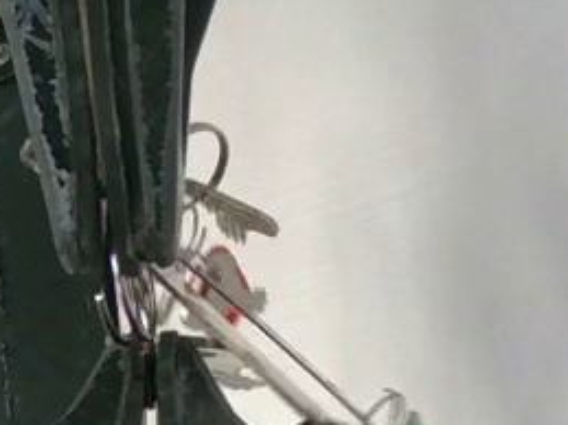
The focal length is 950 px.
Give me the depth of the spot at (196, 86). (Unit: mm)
Approximately 488 mm.
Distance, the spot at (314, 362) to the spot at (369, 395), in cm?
About 2.8 cm, straight-line.
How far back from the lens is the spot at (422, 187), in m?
Maybe 0.429 m.
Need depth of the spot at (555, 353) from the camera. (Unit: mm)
The spot at (555, 353) sits about 387 mm away.
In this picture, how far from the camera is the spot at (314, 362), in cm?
I'd estimate 41.9 cm.
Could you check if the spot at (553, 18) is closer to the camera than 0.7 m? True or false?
True.
